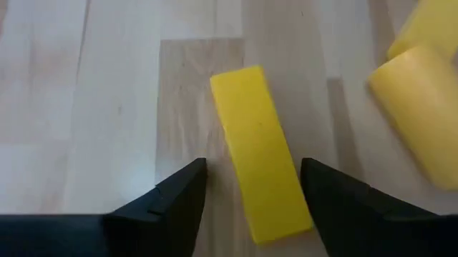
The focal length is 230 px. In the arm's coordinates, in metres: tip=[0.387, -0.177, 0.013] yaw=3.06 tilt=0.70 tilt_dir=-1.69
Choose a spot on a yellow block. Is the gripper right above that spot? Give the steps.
Yellow block: at (279, 218)
Going straight down, the gripper lands at: (252, 171)
Error right in the picture ≈ 0.009 m
Error up in the picture ≈ -0.021 m
Picture right, in the arm's axes = (cos(yaw), sin(yaw)) = (cos(3.06), sin(3.06)) = (-0.997, 0.082)
Picture up, in the arm's axes = (-sin(yaw), cos(yaw)) = (-0.082, -0.997)
Move = error right × picture right + error up × picture up = 0.009 × (-0.997, 0.082) + (-0.021) × (-0.082, -0.997) = (-0.007, 0.022) m
Goal = tip + move = (0.387, -0.177) + (-0.007, 0.022) = (0.380, -0.155) m
Distance to move = √((-0.007)² + 0.022²) = 0.023 m
Lined up (within 0.02 m)? 0.023 ≥ 0.02, so no
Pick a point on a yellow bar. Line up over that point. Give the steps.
Yellow bar: at (430, 29)
Going straight down, the gripper lands at: (252, 171)
Error right in the picture ≈ 0.089 m
Error up in the picture ≈ 0.066 m
Picture right, in the arm's axes = (cos(yaw), sin(yaw)) = (cos(3.06), sin(3.06)) = (-0.997, 0.082)
Picture up, in the arm's axes = (-sin(yaw), cos(yaw)) = (-0.082, -0.997)
Move = error right × picture right + error up × picture up = 0.089 × (-0.997, 0.082) + 0.066 × (-0.082, -0.997) = (-0.094, -0.059) m
Goal = tip + move = (0.387, -0.177) + (-0.094, -0.059) = (0.293, -0.236) m
Distance to move = √((-0.094)² + (-0.059)²) = 0.111 m
Lined up already (within 0.02 m)? 0.111 ≥ 0.02, so no
